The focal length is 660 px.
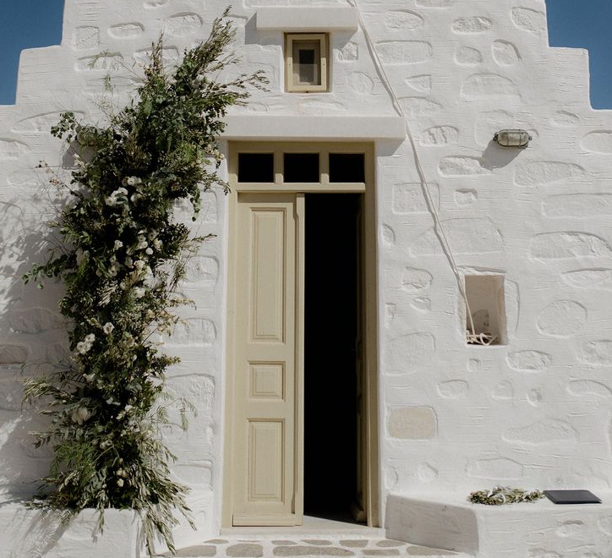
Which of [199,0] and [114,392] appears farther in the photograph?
[199,0]

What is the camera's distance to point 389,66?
4645mm

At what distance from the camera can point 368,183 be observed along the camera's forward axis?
459cm

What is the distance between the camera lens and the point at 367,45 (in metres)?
4.66

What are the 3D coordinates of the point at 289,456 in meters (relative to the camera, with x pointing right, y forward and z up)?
(-0.11, 4.40, -1.18)

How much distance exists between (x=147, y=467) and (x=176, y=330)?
35.6 inches

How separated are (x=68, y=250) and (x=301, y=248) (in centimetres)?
156

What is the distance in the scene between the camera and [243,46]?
464 cm

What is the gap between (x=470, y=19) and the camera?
4.70 m

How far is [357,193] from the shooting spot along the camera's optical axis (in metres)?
4.70

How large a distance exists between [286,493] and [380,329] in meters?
1.24

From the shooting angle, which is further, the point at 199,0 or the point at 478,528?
the point at 199,0

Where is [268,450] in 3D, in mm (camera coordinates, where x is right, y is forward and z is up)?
(-250, 4400, -1137)

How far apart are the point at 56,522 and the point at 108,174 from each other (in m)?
2.08

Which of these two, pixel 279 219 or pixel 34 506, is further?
pixel 279 219

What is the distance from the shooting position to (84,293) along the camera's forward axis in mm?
4019

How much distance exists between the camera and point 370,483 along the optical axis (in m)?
4.34

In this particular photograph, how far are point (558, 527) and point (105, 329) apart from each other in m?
2.89

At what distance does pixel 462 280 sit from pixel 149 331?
2.11 metres

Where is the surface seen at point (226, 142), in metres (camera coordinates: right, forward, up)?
(-0.54, 4.52, 0.93)

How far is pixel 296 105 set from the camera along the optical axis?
4.58 metres
